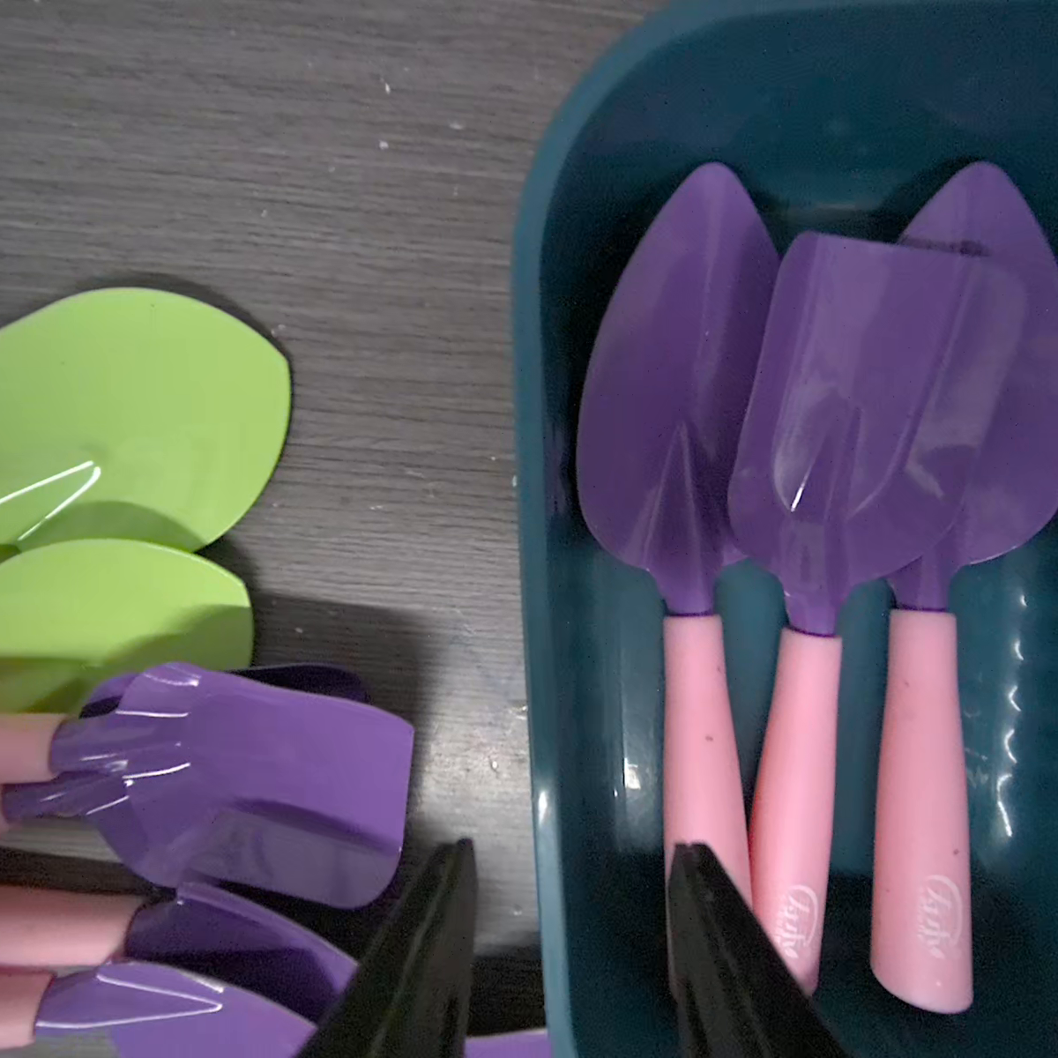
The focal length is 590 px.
Question: If a robot asked for the item further left, in the camera's view, chose wrongly, which did it take, the pink handle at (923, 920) or the purple blade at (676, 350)?
Answer: The pink handle.

Question: Turn the picture a quarter turn clockwise: would the purple blade be above or below the purple shovel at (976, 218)?
Answer: Above.

Question: Starting from the centre of the picture, which direction leads away from the pink handle, right or left?
Answer: Left.

